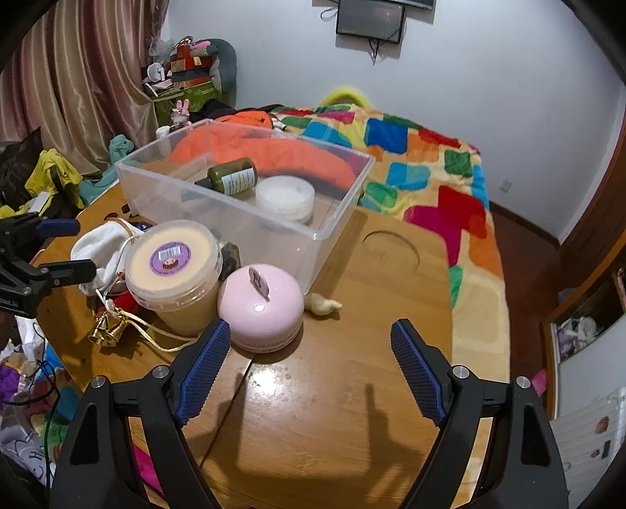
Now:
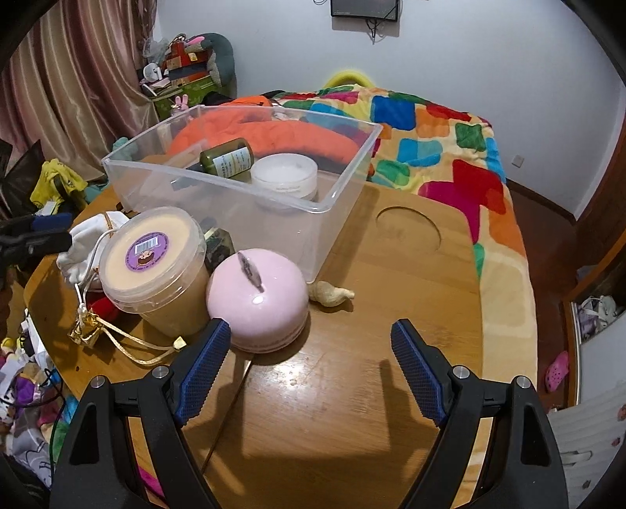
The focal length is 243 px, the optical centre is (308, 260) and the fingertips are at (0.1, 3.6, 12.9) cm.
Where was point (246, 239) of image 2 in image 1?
[249, 253]
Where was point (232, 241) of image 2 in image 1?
[239, 255]
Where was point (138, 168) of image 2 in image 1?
[148, 176]
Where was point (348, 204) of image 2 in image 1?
[340, 227]
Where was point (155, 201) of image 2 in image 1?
[163, 208]
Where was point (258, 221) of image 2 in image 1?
[264, 239]
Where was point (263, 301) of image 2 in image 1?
[265, 308]
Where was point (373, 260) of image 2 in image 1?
[358, 278]
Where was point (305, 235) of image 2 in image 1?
[302, 253]
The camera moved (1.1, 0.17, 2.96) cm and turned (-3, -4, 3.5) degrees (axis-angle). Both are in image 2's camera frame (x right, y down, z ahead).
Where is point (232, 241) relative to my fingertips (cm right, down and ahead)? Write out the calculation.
Same point in image 1: (239, 255)
Lens distortion: small
Without the rotation = (239, 255) rotated by (3, 4, -3.5) degrees = (256, 246)
Disparity in x = 256 − 232 = 24 px
Pixels from centre = 256 − 308 = -52 px
Depth = (focal length × move right − pixels from centre × move ahead) ÷ disparity = (243 × 1.1 − (-52) × 2.96) ÷ 24 = (267.3 − (-153.92)) ÷ 24 = 421.22 ÷ 24 = 17.6 cm
Right of the camera ≈ -5.7 cm
Down from the camera ≈ -1.4 cm
Offset = (right, down, depth) − fingertips = (-5.7, -1.4, 17.6) − (0.1, 3.6, 12.9) = (-5.8, -5.0, 4.7) cm
Between the fingers? no
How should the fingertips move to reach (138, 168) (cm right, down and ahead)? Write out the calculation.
Same point in image 1: (148, 176)
Lens distortion: too large to triangulate
Depth ≈ 15.7 cm
Right of the camera ≈ -14.4 cm
Down from the camera ≈ -7.8 cm
Offset = (right, down, depth) − fingertips = (-14.4, -7.8, 15.7) − (0.1, 3.6, 12.9) = (-14.5, -11.4, 2.8) cm
Between the fingers? no
